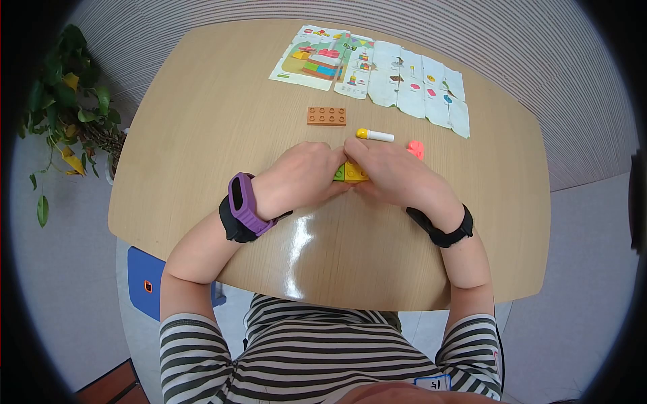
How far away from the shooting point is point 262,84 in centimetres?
32.7

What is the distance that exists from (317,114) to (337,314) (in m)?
0.358

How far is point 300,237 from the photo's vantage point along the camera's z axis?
0.301 meters

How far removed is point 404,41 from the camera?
14.32 inches

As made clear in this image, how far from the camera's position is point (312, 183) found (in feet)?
0.696

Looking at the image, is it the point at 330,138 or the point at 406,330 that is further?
the point at 406,330

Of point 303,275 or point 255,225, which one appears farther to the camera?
point 303,275

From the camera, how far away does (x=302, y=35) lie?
345 millimetres

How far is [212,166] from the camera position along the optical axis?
12.00 inches

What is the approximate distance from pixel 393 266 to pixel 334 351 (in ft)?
0.526

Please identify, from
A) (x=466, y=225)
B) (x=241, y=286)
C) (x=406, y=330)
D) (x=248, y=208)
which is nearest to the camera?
(x=248, y=208)

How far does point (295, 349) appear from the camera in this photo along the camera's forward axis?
203mm

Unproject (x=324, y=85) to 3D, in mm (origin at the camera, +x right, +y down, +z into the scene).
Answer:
(-5, -212, 331)

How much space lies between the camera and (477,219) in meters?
0.326

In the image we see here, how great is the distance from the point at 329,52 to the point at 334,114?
166 millimetres

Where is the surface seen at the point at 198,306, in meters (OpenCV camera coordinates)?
(-0.163, 0.131, 0.201)

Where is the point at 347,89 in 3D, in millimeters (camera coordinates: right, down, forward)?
(36, -205, 333)

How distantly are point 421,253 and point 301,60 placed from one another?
0.421m

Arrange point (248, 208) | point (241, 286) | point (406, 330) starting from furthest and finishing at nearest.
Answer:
1. point (406, 330)
2. point (241, 286)
3. point (248, 208)

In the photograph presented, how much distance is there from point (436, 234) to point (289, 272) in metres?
0.214

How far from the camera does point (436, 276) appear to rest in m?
0.309

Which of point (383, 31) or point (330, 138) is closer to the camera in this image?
point (330, 138)

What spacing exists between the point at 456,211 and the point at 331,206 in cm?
17.8
